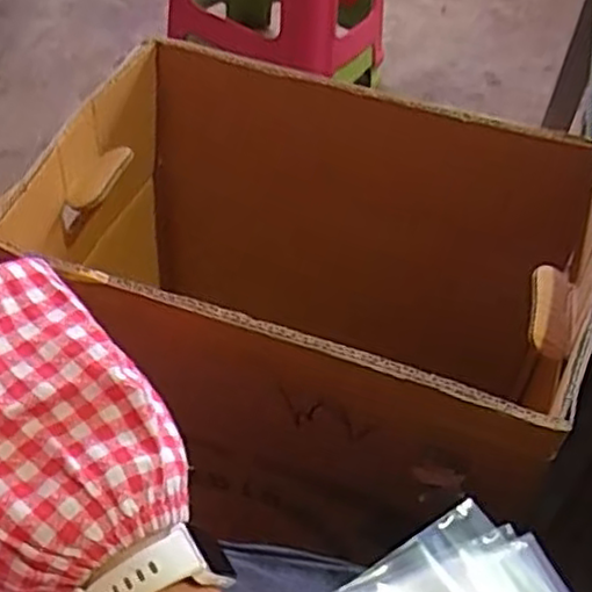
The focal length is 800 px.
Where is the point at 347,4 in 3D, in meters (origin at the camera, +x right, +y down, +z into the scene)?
(0.094, -0.532, 1.532)

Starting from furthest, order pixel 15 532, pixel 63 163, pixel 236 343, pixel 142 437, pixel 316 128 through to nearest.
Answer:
1. pixel 316 128
2. pixel 63 163
3. pixel 236 343
4. pixel 142 437
5. pixel 15 532

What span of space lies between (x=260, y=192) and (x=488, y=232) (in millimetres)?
229

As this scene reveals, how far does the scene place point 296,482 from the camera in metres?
0.616

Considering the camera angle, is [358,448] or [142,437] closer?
[142,437]

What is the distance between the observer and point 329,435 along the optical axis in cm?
55.5

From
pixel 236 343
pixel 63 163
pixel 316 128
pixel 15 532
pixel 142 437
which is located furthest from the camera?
pixel 316 128

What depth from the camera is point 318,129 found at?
0.736 meters

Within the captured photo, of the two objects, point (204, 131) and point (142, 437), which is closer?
point (142, 437)

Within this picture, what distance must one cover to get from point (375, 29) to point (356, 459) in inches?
45.07

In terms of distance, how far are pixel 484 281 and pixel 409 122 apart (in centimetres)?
19.8

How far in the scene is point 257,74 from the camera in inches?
28.03

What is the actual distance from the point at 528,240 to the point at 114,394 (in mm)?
537

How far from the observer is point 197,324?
52.3 centimetres

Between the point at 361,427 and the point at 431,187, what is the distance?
294mm

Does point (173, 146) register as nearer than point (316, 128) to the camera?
No

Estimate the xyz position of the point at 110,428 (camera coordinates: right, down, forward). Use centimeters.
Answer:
(-7.2, 5.1, 30.3)

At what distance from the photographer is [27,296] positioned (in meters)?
0.323

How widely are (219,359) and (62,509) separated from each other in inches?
10.51

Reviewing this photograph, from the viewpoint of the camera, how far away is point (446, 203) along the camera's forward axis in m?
0.754

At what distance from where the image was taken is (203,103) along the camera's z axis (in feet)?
2.500

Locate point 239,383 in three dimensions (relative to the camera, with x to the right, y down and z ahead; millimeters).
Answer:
(-39, 62, 552)

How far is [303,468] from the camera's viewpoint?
1.969 feet
